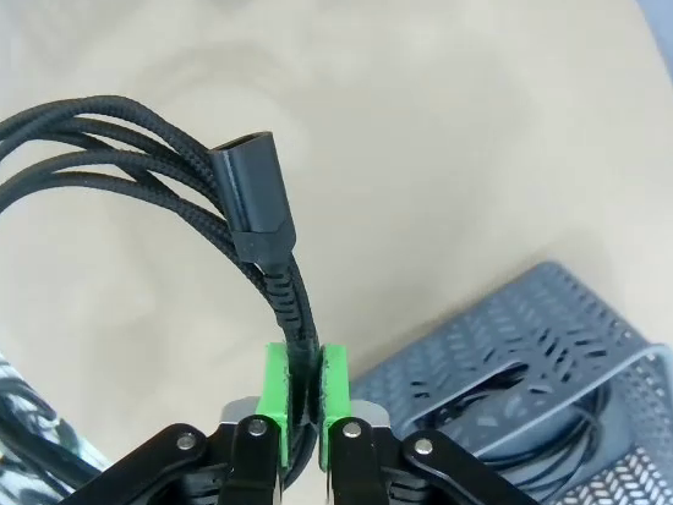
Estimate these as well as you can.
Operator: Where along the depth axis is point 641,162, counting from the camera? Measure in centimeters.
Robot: Point 641,162 sits about 25.9 centimeters away.
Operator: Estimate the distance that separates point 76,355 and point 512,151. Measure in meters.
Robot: Close to 0.373 meters.
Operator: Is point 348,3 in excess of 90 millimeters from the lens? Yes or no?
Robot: Yes.
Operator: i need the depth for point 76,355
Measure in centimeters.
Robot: 33.1 centimeters, roughly.
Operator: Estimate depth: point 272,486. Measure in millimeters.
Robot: The depth is 82 millimeters.
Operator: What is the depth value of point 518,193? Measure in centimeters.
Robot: It's 27.2 centimeters away.
